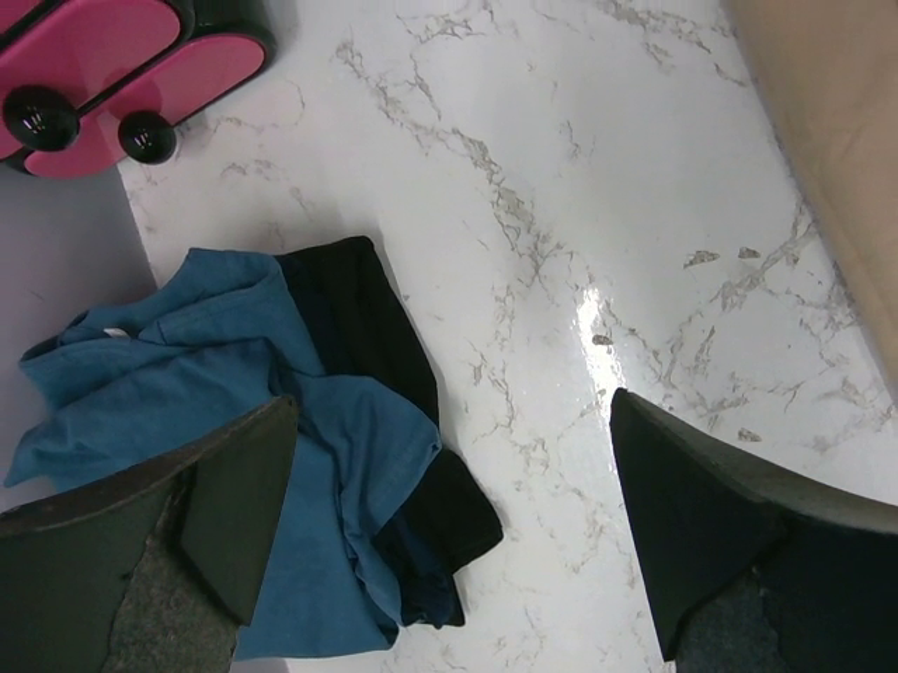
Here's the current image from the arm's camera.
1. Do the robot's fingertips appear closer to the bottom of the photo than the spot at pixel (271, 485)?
no
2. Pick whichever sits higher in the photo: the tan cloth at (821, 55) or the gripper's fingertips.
the tan cloth at (821, 55)
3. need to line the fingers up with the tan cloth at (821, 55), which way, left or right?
right
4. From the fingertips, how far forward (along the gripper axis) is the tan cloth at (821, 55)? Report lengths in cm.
16.1 centimetres
